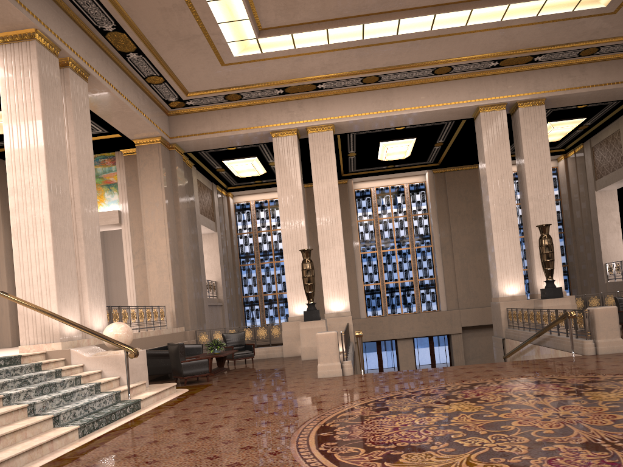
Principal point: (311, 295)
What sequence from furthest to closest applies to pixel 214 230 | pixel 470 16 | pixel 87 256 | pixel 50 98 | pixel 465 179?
pixel 465 179, pixel 214 230, pixel 470 16, pixel 87 256, pixel 50 98

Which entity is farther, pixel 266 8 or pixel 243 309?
pixel 243 309

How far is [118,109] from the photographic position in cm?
1257

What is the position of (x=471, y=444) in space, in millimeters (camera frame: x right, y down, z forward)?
(1337, 1250, 4489)

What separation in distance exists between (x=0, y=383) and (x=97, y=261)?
13.5 ft

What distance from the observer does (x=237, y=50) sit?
12.3 metres

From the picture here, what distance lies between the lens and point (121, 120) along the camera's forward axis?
13252 millimetres

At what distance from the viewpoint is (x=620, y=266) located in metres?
18.9

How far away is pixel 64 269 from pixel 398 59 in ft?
31.1

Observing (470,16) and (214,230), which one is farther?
(214,230)

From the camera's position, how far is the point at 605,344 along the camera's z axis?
30.3ft

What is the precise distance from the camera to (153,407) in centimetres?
800

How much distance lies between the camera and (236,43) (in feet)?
39.2

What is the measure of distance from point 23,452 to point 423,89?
43.5 feet

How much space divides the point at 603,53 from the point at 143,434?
14826mm

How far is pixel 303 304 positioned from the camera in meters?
15.0

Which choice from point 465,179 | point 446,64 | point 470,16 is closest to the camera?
point 470,16

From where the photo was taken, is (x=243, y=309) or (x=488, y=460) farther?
(x=243, y=309)

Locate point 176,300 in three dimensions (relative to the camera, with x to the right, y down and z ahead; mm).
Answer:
(-3726, 141, 14819)

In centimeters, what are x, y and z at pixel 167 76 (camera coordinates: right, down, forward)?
(-351, -533, 1309)

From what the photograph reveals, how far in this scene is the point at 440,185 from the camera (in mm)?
21411

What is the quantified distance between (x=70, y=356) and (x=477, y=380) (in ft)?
21.2

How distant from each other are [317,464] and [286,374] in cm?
644
